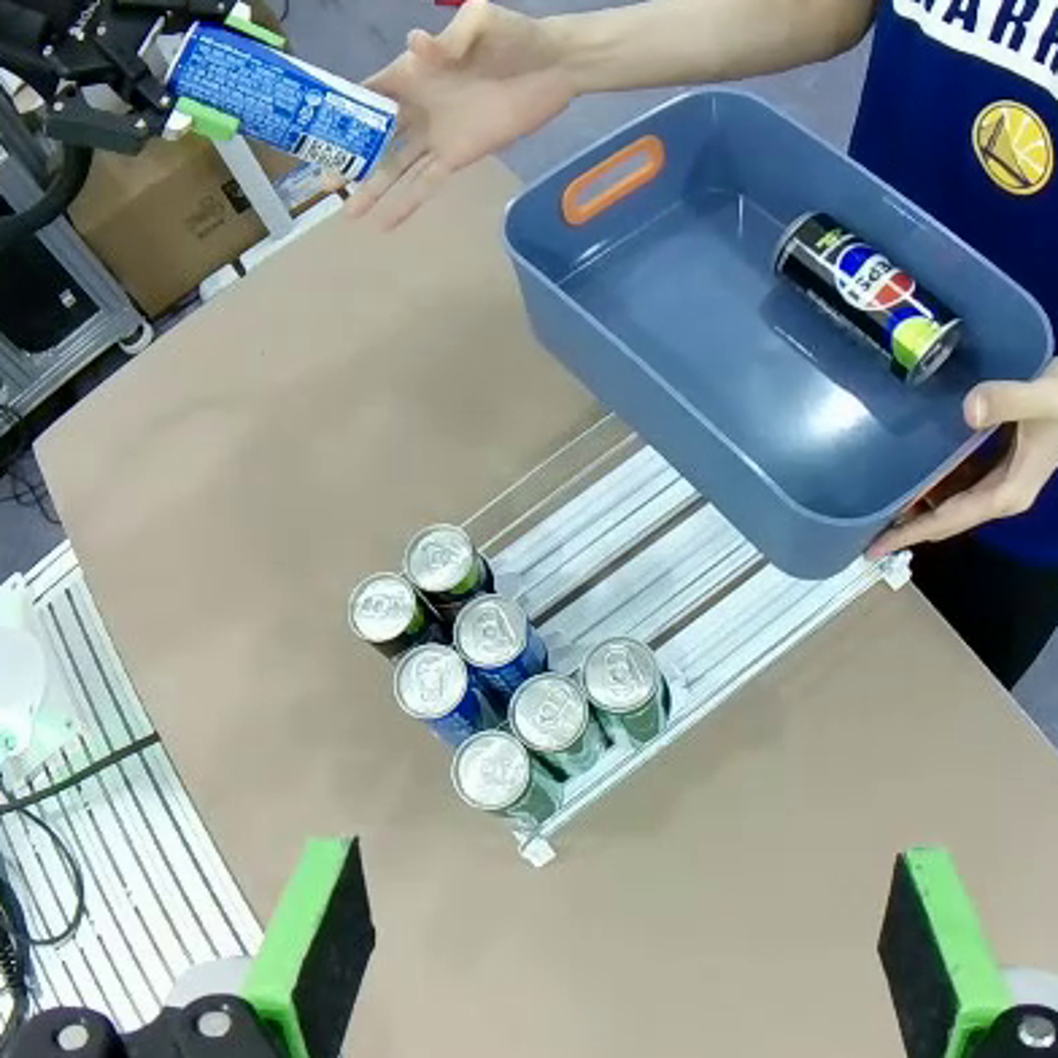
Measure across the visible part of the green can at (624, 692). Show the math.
Actual span ~ 4.7 cm
Endpoints: (594, 707), (660, 675)
Apparent span = sqrt((660 - 594)**2 + (707 - 675)**2) = 73 px
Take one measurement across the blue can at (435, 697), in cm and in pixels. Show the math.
Actual span ~ 4.8 cm
Endpoints: (409, 712), (470, 678)
Apparent span = sqrt((470 - 409)**2 + (712 - 678)**2) = 70 px
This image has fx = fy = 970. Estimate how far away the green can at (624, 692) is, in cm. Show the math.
Distance from the camera = focal length * actual span / apparent span = 970 * 4.7 / 73 = 62.5 cm
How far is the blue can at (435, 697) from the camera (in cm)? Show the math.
Distance from the camera = focal length * actual span / apparent span = 970 * 4.8 / 70 = 66.5 cm
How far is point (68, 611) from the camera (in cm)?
101.8
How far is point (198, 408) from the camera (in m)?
0.918
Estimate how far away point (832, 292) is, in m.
0.545
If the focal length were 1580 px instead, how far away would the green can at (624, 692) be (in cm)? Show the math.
Distance from the camera = focal length * actual span / apparent span = 1580 * 4.7 / 73 = 101.7 cm
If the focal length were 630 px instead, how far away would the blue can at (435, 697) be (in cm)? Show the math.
Distance from the camera = focal length * actual span / apparent span = 630 * 4.8 / 70 = 43.2 cm
